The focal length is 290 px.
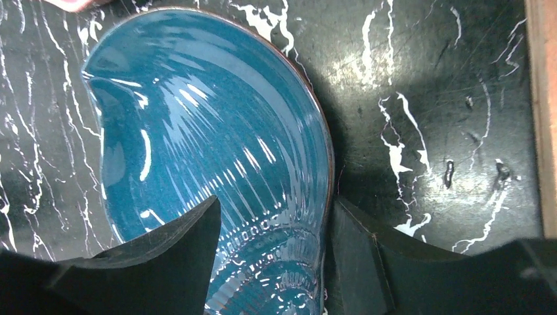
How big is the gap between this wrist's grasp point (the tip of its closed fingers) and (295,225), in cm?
2.5

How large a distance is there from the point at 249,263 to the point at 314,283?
0.134ft

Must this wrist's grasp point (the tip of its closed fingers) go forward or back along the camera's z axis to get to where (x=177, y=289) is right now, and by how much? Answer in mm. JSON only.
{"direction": "back", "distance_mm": 68}

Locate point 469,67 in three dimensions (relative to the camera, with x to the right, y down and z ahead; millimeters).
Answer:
(85, -42, 126)

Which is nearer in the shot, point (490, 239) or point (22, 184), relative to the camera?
point (490, 239)

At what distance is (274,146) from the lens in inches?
5.94

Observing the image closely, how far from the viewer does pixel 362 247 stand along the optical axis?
0.087 meters

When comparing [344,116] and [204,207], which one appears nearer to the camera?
[204,207]

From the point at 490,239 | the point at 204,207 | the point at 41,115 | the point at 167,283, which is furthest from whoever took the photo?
the point at 41,115

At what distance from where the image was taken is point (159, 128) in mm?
176

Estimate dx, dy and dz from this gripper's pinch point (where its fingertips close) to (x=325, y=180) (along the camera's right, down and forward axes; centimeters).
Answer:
(3.0, -0.8, -1.3)

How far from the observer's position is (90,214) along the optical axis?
0.246 m

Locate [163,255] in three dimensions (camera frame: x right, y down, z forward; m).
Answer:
(-0.029, 0.024, 0.072)

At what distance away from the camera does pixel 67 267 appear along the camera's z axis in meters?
0.043

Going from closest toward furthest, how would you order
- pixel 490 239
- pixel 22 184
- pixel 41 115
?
pixel 490 239 → pixel 41 115 → pixel 22 184

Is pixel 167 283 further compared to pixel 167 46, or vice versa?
pixel 167 46

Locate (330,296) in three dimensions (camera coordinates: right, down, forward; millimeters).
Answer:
(32, 85, 176)

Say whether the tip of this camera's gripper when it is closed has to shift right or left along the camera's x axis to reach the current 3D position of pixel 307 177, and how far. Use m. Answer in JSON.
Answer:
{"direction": "right", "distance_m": 0.022}

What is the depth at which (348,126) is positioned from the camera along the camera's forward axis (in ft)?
0.494

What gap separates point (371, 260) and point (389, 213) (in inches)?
3.19

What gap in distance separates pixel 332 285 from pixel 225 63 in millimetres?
143

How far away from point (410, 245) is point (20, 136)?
0.332 m

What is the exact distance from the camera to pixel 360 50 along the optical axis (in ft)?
0.461

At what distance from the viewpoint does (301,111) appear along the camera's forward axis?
0.132 m

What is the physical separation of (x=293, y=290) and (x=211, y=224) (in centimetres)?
6.9

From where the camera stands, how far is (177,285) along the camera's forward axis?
0.081 metres

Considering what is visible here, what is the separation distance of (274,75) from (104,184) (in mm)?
133
